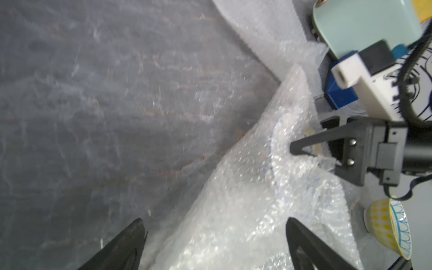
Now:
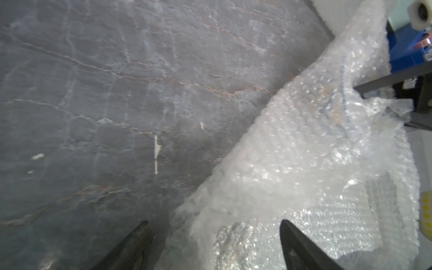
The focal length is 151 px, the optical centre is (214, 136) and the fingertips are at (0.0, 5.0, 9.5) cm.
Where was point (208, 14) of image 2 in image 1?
[152, 102]
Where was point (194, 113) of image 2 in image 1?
[140, 204]
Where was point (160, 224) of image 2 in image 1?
out of view
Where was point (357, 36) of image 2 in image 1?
[285, 103]
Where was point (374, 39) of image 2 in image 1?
[297, 106]
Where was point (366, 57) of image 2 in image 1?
[294, 122]
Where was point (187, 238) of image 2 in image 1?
out of view
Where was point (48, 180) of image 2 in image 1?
out of view
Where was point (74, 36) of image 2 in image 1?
[11, 172]
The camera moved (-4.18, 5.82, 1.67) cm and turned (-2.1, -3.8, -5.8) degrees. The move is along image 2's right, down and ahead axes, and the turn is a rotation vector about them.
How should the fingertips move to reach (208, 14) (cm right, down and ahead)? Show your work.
Same point in image 1: (152, 102)
Lens distortion: small
Corrected for the turn = (152, 102) rotated by (2.1, 3.8, 5.8) degrees = (167, 91)
Disparity in y = 91 - 14 = 77 px
Pixels from centre = 91 - 136 = -45 px
Depth = (focal length * move down - pixels from centre * move ahead) / disparity = (151 * 5.82 - (-45) * 1.67) / 77 = (878.82 - (-75.15)) / 77 = 953.97 / 77 = 12.4 cm
Right of the camera ≈ -0.5 cm
Down from the camera ≈ -9.3 cm
Offset = (right, down, depth) - fingertips = (-0.5, -9.3, 12.4) - (0.0, 5.0, 9.5) = (-0.5, -14.3, 2.9) cm
If I closed now, would that point be between the fingertips? no
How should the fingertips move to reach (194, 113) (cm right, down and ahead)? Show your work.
Same point in image 1: (140, 204)
Lens distortion: small, but non-square pixels can throw off triangulation
Depth ≈ 11.5 cm
Right of the camera ≈ -1.6 cm
Down from the camera ≈ -1.6 cm
Offset = (right, down, depth) - fingertips = (-1.6, -1.6, 11.5) - (0.0, 5.0, 9.5) = (-1.6, -6.6, 2.0) cm
If I closed now, would that point be between the fingertips? no
